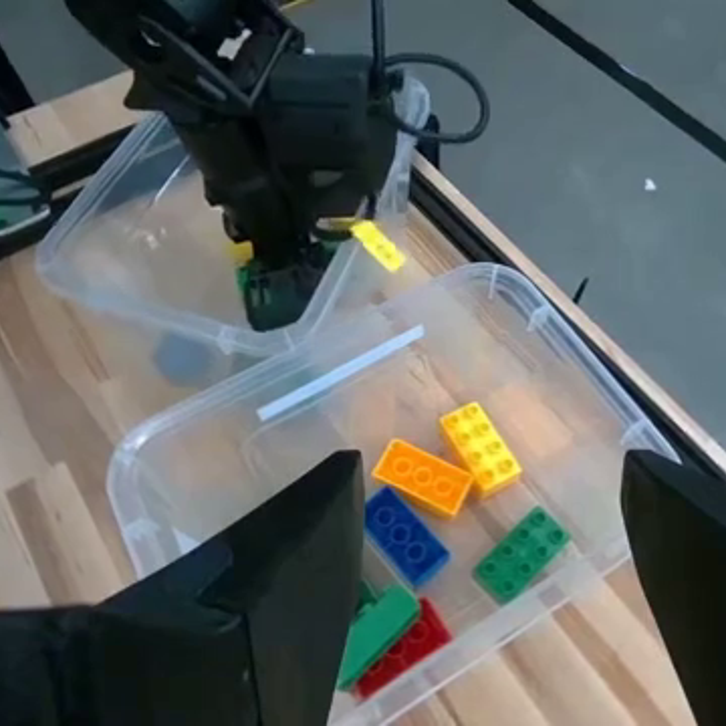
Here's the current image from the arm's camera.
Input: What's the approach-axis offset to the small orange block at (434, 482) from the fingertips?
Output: 30.8 centimeters
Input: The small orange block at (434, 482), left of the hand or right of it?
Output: Left
